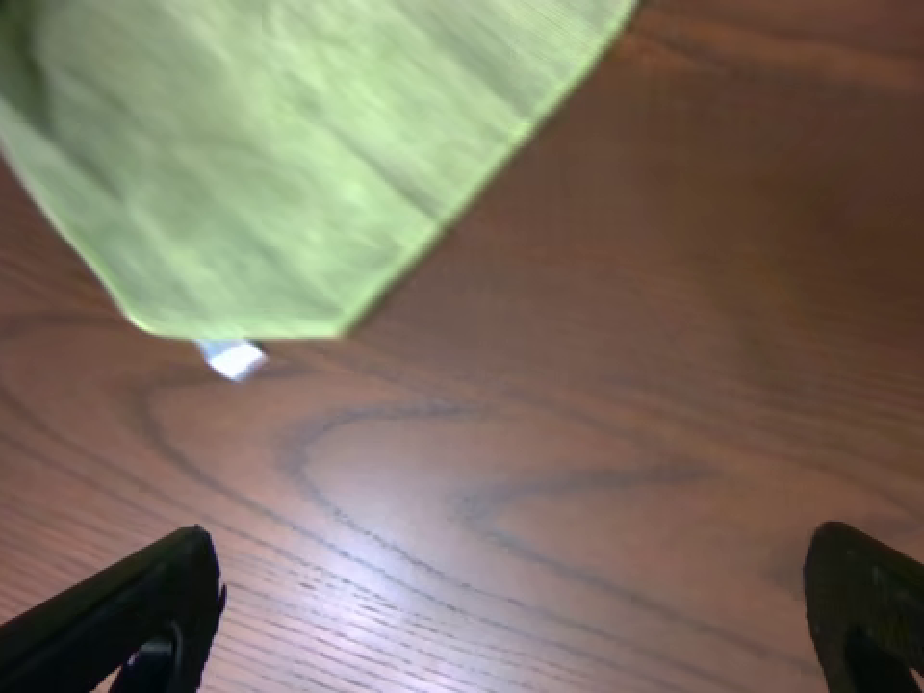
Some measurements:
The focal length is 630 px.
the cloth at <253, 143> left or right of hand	left
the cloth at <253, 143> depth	0.330m
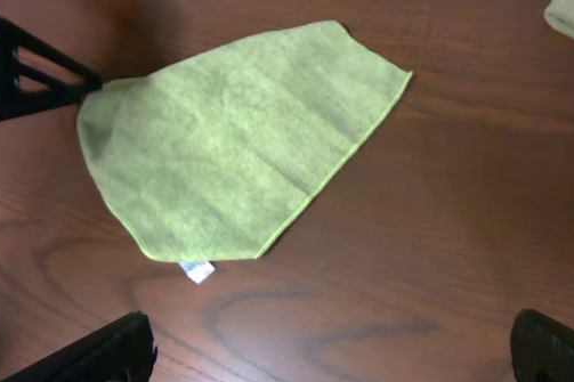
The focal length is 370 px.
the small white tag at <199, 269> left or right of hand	left
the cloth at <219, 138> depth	0.378m
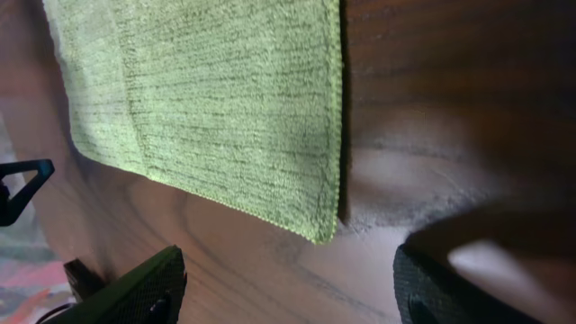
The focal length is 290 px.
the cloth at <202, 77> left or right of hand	left
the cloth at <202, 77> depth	0.134m
